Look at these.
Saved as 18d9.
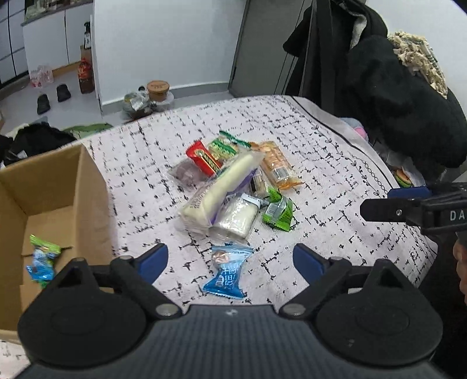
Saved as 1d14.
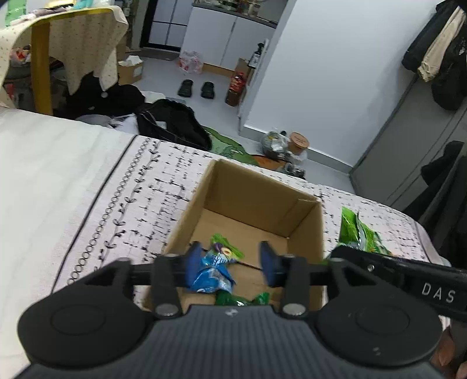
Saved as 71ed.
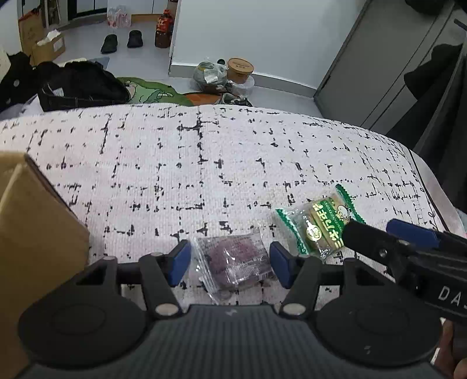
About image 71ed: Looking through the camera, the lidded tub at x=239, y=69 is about 940 mm away.
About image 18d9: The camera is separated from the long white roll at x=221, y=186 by 256 mm.
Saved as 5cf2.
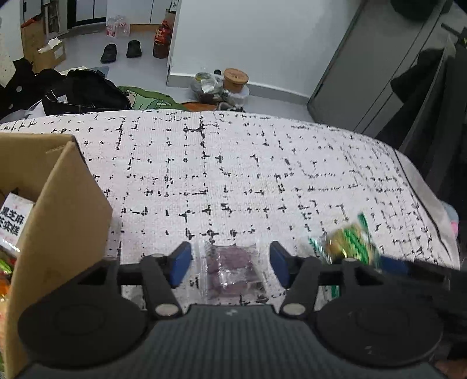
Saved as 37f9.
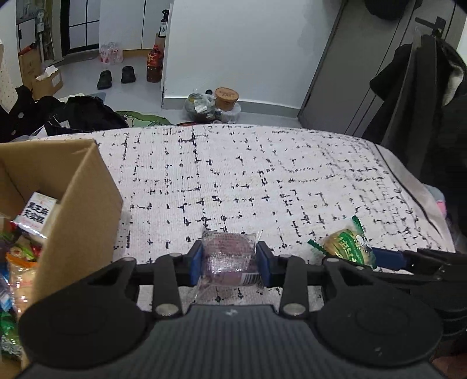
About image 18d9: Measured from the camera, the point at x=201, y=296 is 221 mm away.
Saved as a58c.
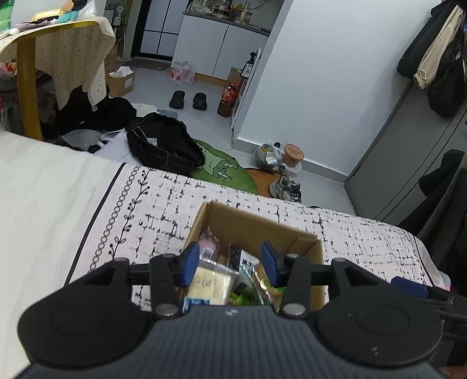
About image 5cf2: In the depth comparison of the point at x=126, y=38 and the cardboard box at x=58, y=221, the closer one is the cardboard box at x=58, y=221.
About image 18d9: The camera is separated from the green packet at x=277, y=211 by 279 mm.
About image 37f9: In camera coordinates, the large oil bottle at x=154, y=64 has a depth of 1291 mm.
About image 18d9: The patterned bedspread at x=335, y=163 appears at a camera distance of 394 mm.
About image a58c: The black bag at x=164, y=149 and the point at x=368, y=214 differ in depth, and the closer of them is the black bag at x=164, y=149.
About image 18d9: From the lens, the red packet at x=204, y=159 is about 296 mm away.
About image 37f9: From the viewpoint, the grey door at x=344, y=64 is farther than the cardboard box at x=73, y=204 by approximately 834 mm.
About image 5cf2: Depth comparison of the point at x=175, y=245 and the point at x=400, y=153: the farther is the point at x=400, y=153.
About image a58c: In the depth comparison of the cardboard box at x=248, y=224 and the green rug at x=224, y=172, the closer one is the cardboard box.
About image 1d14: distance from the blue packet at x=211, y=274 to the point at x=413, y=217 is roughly 820 mm
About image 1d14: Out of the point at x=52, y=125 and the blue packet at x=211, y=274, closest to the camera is the blue packet at x=211, y=274.
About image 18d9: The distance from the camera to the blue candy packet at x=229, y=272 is 218 mm.
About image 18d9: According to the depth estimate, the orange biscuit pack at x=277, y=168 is 328 mm from the camera.
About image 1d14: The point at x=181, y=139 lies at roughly 937 mm from the camera.
